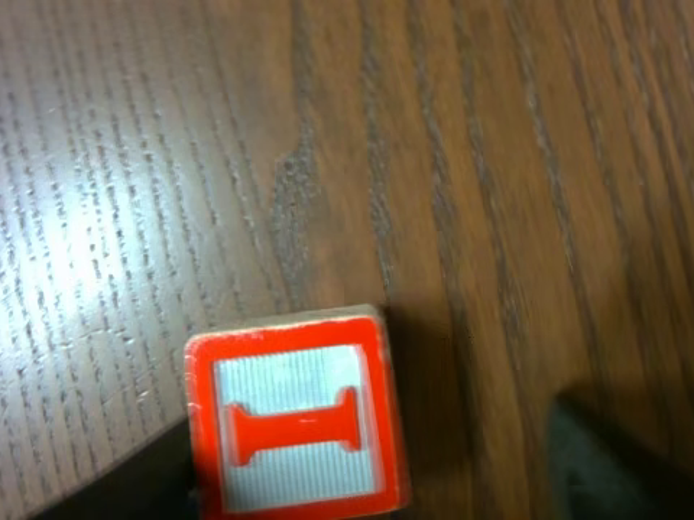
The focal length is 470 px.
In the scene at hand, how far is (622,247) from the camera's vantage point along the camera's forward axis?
0.324ft

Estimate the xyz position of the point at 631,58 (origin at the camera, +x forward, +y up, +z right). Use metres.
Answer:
(0.101, 0.046, 0.065)

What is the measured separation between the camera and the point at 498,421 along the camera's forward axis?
99 mm

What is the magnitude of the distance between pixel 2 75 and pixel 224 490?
0.101 m

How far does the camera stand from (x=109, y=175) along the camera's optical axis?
0.348 feet

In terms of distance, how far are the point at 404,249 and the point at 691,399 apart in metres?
0.072

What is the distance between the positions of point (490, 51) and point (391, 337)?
68mm

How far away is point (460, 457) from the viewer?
0.324 feet

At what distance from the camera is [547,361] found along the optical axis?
99 mm

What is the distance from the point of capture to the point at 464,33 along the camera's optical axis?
0.103m

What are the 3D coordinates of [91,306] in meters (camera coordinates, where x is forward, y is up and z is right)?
(0.105, -0.010, -0.054)

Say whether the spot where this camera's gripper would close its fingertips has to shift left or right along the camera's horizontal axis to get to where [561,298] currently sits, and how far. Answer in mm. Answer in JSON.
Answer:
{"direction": "right", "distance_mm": 39}

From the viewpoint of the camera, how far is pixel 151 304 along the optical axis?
0.341 ft

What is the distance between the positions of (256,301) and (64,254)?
43 millimetres

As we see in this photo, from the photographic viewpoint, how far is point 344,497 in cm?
6.8

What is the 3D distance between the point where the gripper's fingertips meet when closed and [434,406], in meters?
0.012

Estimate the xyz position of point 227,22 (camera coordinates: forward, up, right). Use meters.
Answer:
(0.106, 0.053, -0.026)

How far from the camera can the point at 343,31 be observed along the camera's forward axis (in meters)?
0.104

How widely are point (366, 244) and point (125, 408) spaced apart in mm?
62

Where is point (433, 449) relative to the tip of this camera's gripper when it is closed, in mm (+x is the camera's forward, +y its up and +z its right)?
(4, -6, 11)

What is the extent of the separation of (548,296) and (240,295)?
6.7 cm
